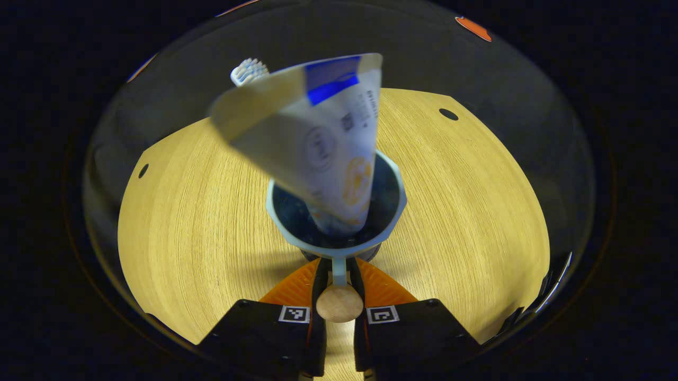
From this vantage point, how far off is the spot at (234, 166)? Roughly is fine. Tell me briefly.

308 mm.

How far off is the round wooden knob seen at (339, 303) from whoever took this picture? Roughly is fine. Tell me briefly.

I'd estimate 71 mm.

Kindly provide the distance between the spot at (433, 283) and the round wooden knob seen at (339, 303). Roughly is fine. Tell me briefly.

Estimated: 213 mm.

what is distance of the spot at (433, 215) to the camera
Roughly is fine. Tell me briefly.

Approximately 255 mm.

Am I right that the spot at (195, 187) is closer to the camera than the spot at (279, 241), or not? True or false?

false

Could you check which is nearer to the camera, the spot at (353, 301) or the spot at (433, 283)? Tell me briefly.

The spot at (353, 301) is closest.

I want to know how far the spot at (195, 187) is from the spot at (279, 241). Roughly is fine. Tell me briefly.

It's about 259 mm.

